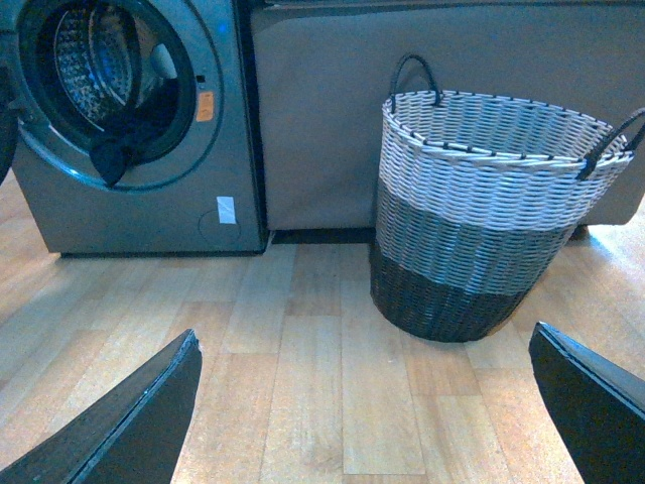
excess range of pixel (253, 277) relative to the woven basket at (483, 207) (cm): 38.3
